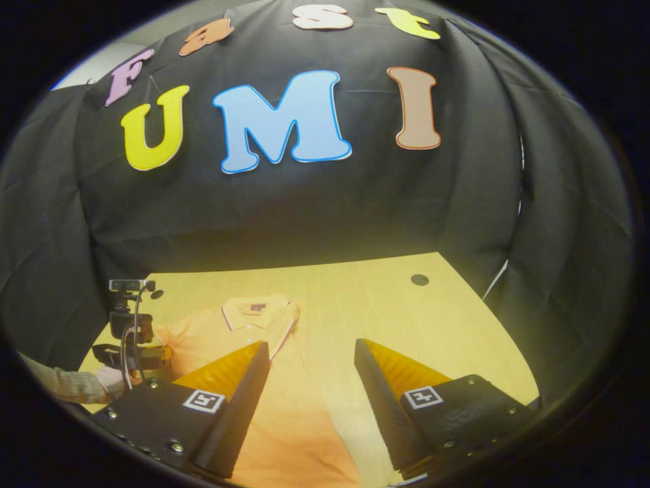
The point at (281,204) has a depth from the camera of 0.604 metres.
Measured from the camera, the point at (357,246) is 0.678 metres away.
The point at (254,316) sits 0.468 metres from the camera.
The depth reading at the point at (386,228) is 0.653 metres.
